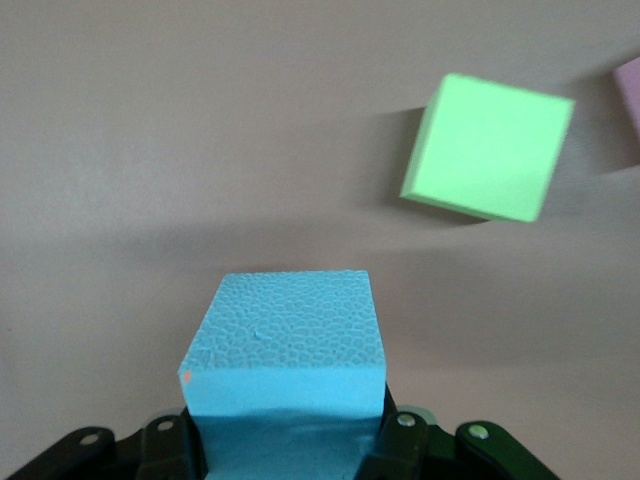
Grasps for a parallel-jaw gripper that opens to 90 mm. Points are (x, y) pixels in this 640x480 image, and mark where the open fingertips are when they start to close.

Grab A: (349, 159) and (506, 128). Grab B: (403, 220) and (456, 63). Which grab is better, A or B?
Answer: B

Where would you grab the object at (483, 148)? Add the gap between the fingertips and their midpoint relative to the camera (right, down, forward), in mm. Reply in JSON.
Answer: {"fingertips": [[458, 225], [467, 76]], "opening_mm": 81, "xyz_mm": [77, -49, 213]}

